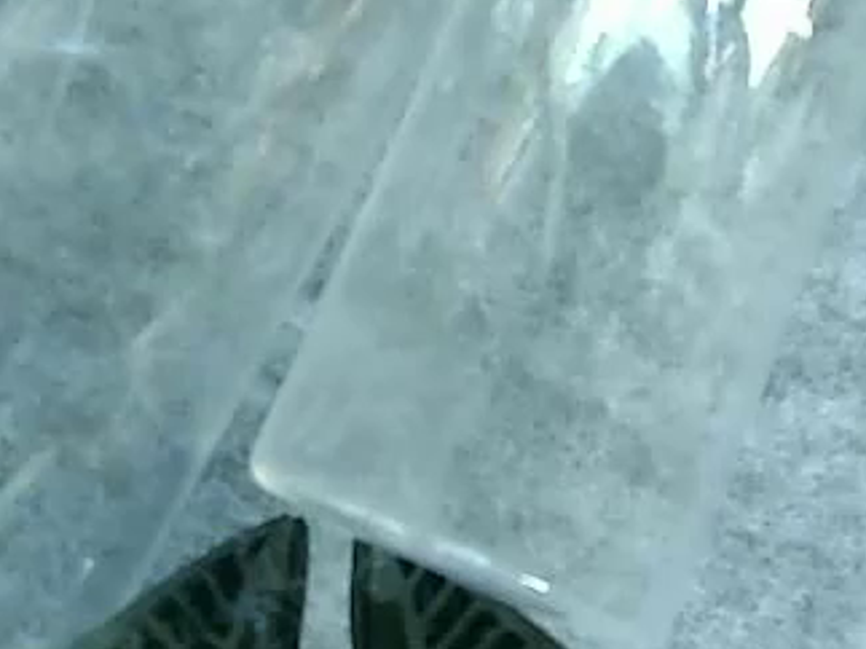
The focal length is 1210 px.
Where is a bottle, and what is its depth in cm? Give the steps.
Location: (524, 384)
Opposite edges: (444, 32), (831, 198)
Apparent size = √((831 − 444)² + (198 − 32)²) = 421 px
Real size ≈ 5.0 cm
Distance = focal length × real size ÷ apparent size = 1210 × 5.0 ÷ 421 = 14.4 cm
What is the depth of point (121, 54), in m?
0.13
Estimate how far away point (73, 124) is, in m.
0.13
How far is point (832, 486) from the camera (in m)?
0.14
